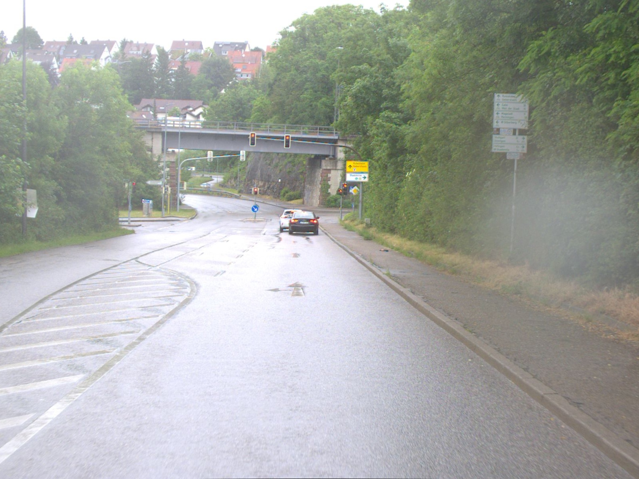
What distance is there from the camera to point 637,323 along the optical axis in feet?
59.2

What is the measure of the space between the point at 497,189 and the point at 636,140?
16195mm

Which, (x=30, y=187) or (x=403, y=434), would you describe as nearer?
(x=403, y=434)

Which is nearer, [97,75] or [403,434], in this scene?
[403,434]

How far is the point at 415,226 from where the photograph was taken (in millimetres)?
65194

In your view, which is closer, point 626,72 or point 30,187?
point 626,72

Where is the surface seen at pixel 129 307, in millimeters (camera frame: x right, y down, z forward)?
(-2910, 1041, 20998)

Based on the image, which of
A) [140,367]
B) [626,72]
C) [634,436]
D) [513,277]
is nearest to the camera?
[634,436]

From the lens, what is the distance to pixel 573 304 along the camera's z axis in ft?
72.7

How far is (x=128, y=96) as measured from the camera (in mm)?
65988

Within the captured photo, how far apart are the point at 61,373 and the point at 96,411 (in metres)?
2.35

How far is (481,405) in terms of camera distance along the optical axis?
10.8 metres

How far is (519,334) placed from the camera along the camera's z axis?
1651 centimetres

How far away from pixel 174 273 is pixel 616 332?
612 inches

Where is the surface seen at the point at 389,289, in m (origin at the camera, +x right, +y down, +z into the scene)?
(1.36, 0.97, 26.69)

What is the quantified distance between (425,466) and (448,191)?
4326 centimetres

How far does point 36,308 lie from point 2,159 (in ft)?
90.5

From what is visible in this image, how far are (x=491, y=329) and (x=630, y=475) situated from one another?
910 centimetres

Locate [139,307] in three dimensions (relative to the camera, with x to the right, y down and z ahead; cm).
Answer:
(-277, 104, 2102)

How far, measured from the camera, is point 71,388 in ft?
37.9

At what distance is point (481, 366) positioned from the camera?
1361cm

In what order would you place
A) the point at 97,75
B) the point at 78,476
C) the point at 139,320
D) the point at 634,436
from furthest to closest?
1. the point at 97,75
2. the point at 139,320
3. the point at 634,436
4. the point at 78,476

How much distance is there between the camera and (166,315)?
1940 centimetres
